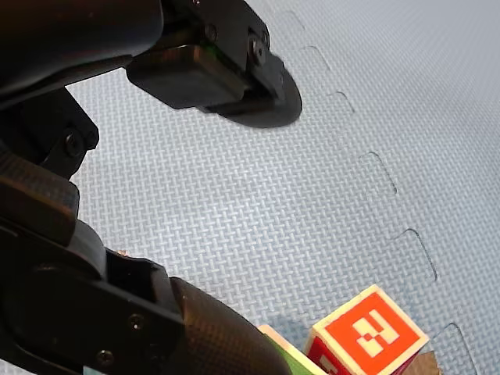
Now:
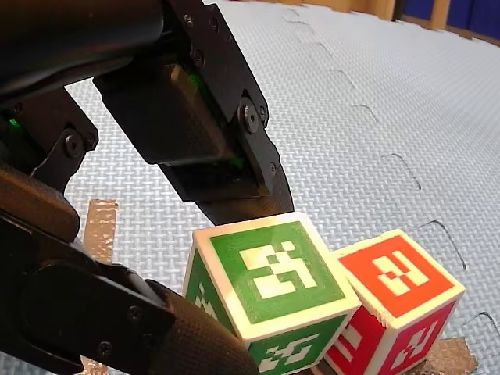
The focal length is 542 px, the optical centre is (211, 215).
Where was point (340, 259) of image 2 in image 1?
[326, 328]
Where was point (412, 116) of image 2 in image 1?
[386, 99]
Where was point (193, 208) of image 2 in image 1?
[193, 248]
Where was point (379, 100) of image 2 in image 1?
[354, 83]
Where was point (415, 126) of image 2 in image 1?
[390, 113]
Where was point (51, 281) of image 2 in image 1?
on the gripper
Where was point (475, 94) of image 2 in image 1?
[448, 58]
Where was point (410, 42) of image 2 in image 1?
out of view
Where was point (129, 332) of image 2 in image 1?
on the gripper
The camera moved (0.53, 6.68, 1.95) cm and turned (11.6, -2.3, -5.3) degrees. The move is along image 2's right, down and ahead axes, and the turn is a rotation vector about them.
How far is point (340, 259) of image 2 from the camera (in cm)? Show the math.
Same point in image 1: (326, 328)
Lens distortion: too large to triangulate
Depth by eye ≈ 15.0 cm
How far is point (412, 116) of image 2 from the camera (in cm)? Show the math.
Same point in image 1: (386, 99)
Lens distortion: too large to triangulate
Depth by eye ≈ 32.1 cm
